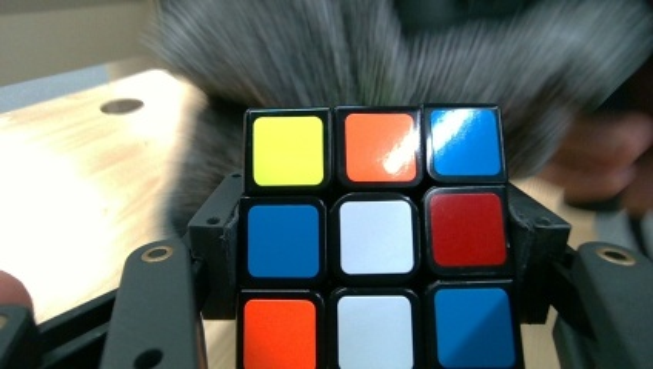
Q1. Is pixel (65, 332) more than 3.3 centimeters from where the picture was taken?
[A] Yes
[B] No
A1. [A] Yes

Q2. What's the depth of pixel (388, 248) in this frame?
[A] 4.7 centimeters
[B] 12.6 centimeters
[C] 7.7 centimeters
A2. [C] 7.7 centimeters

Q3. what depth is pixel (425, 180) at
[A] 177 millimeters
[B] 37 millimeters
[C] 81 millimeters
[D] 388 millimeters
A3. [C] 81 millimeters

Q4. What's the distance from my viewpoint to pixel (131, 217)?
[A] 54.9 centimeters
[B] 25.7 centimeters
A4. [B] 25.7 centimeters

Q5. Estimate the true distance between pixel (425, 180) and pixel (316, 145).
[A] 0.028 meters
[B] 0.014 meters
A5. [A] 0.028 meters

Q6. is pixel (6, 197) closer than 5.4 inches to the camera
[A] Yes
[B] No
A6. [B] No

